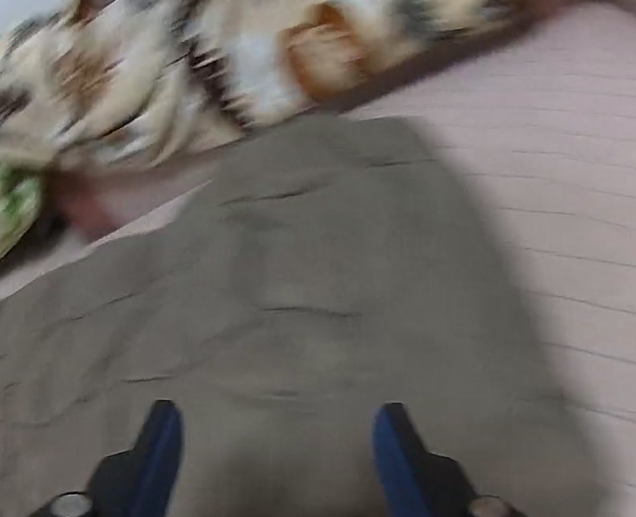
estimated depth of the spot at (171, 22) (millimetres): 550
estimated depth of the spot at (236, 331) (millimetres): 249
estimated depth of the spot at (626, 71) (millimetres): 406
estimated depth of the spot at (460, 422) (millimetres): 178
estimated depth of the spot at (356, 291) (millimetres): 248
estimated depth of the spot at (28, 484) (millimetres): 223
